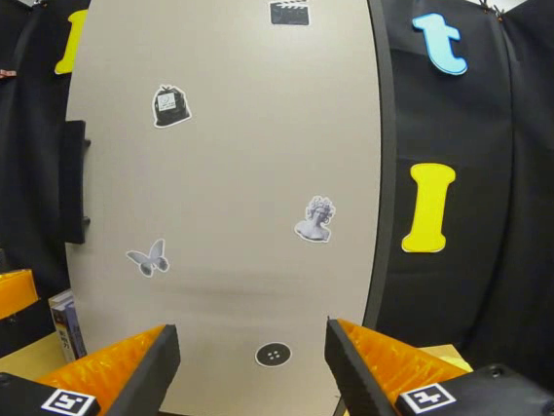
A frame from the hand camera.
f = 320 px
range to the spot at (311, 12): 31.8 centimetres
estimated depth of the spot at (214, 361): 37.7 centimetres
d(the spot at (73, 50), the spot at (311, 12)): 100.9 centimetres
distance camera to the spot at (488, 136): 96.5 centimetres
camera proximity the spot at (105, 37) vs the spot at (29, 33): the spot at (105, 37)
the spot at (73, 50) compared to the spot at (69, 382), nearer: the spot at (69, 382)
